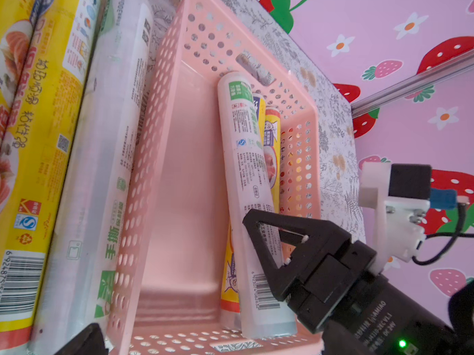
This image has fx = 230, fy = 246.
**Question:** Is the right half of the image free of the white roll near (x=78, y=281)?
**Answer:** yes

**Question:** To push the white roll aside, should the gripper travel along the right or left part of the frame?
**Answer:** left

